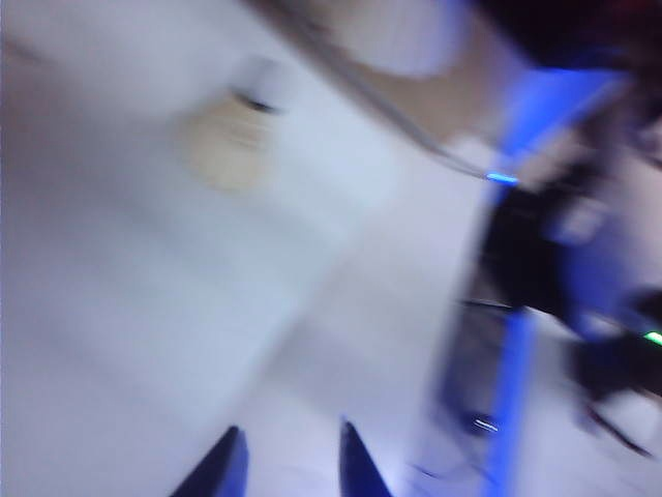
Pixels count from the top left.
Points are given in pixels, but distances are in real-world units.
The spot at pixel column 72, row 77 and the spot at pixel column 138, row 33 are 7 cm apart.
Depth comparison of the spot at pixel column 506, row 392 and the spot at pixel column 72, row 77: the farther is the spot at pixel column 506, row 392.
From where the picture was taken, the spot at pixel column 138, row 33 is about 34 cm away.
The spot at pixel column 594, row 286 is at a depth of 97 cm.
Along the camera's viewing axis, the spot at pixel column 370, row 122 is 55 cm out.
